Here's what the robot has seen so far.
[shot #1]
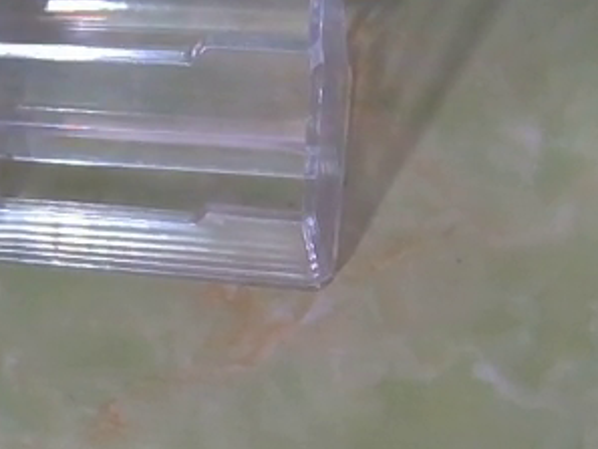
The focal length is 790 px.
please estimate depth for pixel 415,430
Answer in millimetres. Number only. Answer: 210
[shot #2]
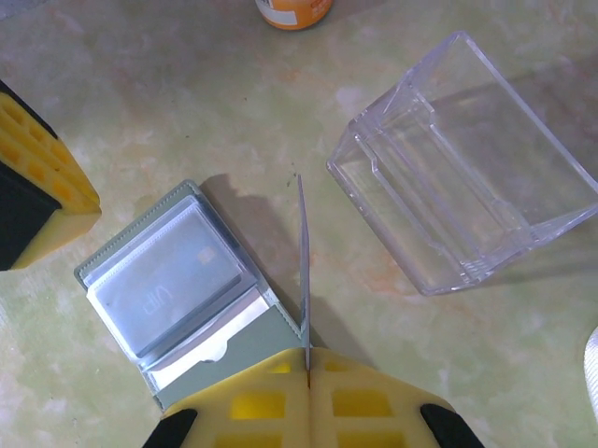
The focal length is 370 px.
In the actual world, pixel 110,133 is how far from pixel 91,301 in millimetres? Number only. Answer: 118
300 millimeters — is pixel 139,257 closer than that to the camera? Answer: Yes.
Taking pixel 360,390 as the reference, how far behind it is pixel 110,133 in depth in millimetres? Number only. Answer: 188
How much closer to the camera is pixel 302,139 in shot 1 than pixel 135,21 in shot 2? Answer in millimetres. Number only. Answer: 47
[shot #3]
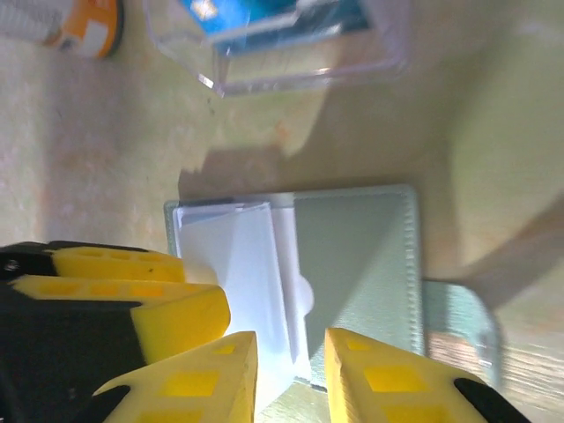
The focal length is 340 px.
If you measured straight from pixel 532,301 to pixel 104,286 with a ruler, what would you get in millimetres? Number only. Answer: 149
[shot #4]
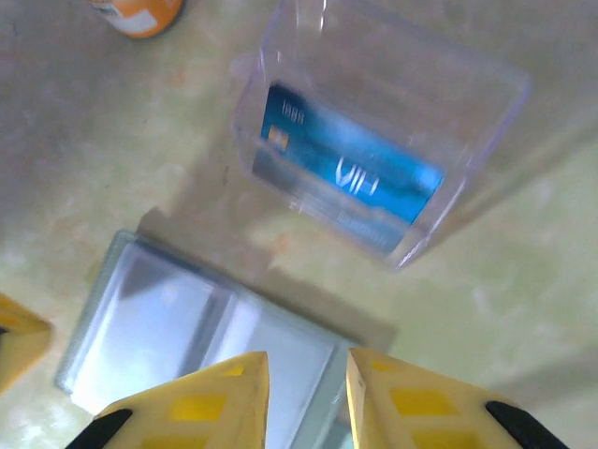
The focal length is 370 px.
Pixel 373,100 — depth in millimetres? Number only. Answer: 201
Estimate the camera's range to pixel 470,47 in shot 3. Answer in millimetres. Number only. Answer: 125
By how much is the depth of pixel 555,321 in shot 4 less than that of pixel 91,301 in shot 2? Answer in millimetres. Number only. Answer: 59
